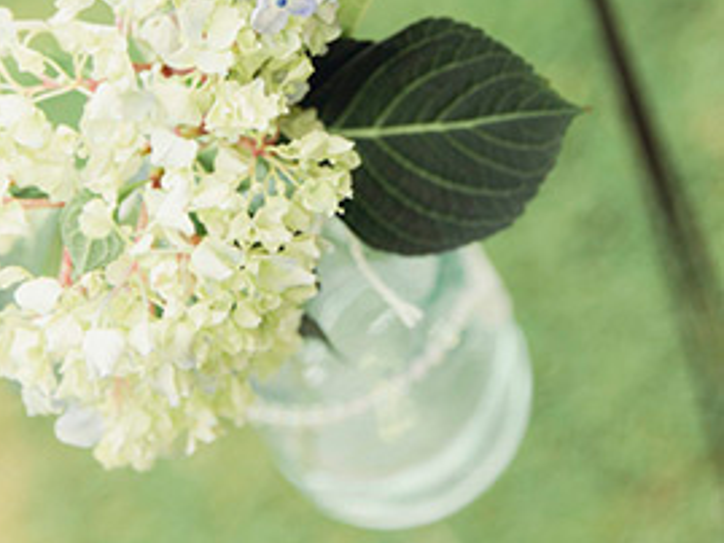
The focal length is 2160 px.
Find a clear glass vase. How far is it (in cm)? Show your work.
Location: (399, 388)
Endpoints: (345, 520), (458, 251)
Span in the image = √((458 - 345)² + (520 - 251)²) = 292 px
Actual span ≈ 9.3 cm
Depth = focal length × actual span / span in the image = 2160 × 9.3 / 292 = 68.8 cm
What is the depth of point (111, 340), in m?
0.485
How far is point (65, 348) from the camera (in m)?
0.496
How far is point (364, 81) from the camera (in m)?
0.551
